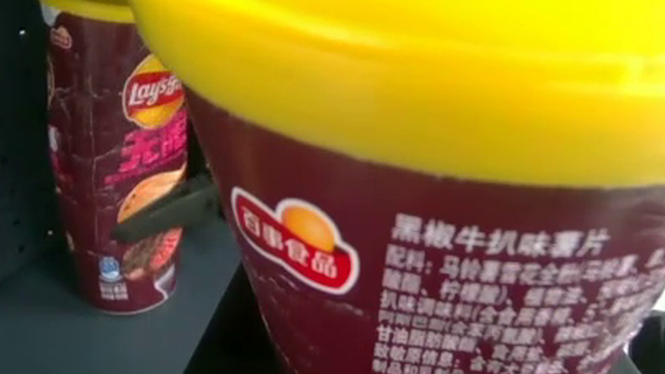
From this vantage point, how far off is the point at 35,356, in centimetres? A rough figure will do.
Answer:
It's 32 centimetres away.
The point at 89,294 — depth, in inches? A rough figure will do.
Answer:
Close to 14 inches.
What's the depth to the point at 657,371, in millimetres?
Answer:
The point at 657,371 sits about 471 millimetres away.
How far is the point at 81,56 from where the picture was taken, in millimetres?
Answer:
The camera is 264 millimetres from the point at 81,56.
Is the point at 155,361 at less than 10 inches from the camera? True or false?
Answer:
false
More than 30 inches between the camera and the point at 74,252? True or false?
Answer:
false
